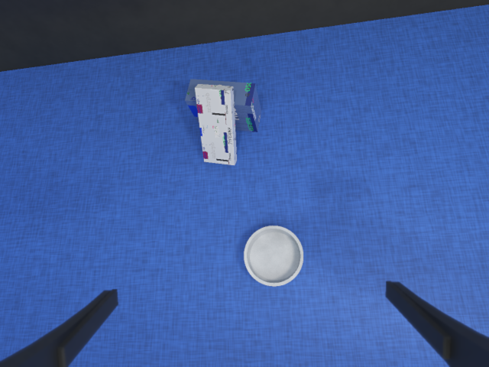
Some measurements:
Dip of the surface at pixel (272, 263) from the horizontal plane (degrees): 0
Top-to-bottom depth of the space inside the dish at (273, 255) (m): 0.020
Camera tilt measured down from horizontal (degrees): 69
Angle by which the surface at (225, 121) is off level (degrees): 57
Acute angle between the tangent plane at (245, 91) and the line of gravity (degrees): 90
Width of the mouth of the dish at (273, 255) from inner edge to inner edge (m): 0.075
